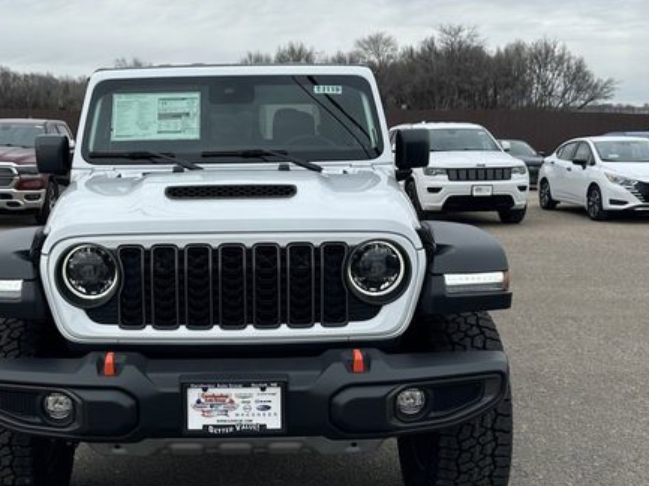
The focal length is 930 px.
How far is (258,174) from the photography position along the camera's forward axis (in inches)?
159

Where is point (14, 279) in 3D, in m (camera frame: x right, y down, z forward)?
(-1.10, 0.13, 3.20)

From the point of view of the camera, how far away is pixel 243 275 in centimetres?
319

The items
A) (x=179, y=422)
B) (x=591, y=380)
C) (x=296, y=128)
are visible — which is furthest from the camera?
(x=591, y=380)

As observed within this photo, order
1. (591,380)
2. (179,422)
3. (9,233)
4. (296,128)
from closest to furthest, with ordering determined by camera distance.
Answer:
(179,422)
(9,233)
(296,128)
(591,380)

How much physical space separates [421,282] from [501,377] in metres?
0.42

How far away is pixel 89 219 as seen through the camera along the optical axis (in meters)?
3.22

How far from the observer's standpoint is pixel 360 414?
3046 mm

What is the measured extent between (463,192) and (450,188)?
240 mm

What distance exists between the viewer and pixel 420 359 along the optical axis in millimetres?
3241

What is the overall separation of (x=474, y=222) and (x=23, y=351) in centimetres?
1326

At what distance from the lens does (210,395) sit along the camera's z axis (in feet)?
9.94

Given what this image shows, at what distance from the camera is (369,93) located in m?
4.77

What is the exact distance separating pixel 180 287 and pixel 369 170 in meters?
1.51

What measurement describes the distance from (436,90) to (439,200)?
53.6 m

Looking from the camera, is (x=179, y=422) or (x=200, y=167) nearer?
(x=179, y=422)

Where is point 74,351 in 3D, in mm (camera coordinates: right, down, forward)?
(-932, 404, 3387)

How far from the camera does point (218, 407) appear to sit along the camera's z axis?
119 inches

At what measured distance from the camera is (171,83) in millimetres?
4595

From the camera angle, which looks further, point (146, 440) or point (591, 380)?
point (591, 380)

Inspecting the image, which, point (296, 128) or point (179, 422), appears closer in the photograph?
point (179, 422)

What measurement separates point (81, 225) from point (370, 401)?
3.78ft

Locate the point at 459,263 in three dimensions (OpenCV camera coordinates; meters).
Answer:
(0.48, 0.07, 3.40)
